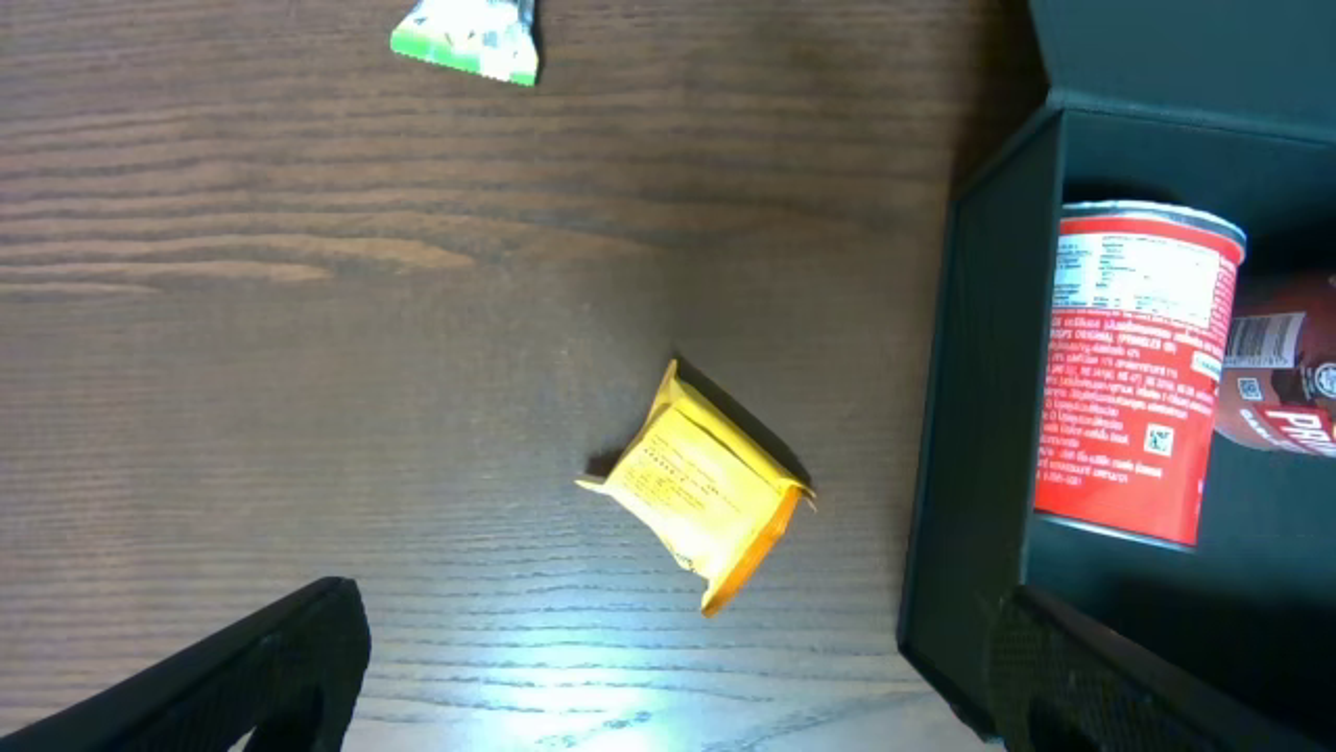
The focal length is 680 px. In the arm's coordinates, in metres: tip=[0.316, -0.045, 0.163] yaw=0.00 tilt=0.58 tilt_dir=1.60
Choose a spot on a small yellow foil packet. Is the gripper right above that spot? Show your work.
Small yellow foil packet: at (698, 481)
Going straight down, the gripper lands at: (676, 522)
Error right in the image ≈ 0.008 m
Error up in the image ≈ 0.014 m
Image right, in the arm's axes = (cos(yaw), sin(yaw)) = (cos(0.00), sin(0.00)) = (1.000, 0.000)
Image up, in the arm's axes = (-sin(yaw), cos(yaw)) = (0.000, 1.000)
Move = error right · image right + error up · image up = 0.008 · (1.000, 0.000) + 0.014 · (0.000, 1.000) = (0.008, 0.014) m
Target = tip + move = (0.316, -0.045) + (0.008, 0.014) = (0.324, -0.031) m
Length of the move = √(0.008² + 0.014²) = 0.016 m
Lined up (within 0.02 m)? 0.016 < 0.02, so yes
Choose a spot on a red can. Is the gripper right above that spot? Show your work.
Red can: at (1149, 253)
Going straight down, the gripper lands at: (676, 522)
Error right in the image ≈ 0.143 m
Error up in the image ≈ 0.085 m
Image right, in the arm's axes = (cos(yaw), sin(yaw)) = (cos(0.00), sin(0.00)) = (1.000, 0.000)
Image up, in the arm's axes = (-sin(yaw), cos(yaw)) = (0.000, 1.000)
Move = error right · image right + error up · image up = 0.143 · (1.000, 0.000) + 0.085 · (0.000, 1.000) = (0.143, 0.085) m
Target = tip + move = (0.316, -0.045) + (0.143, 0.085) = (0.459, 0.040) m
Length of the move = √(0.143² + 0.085²) = 0.166 m
Lined up (within 0.02 m)? 0.166 ≥ 0.02, so no
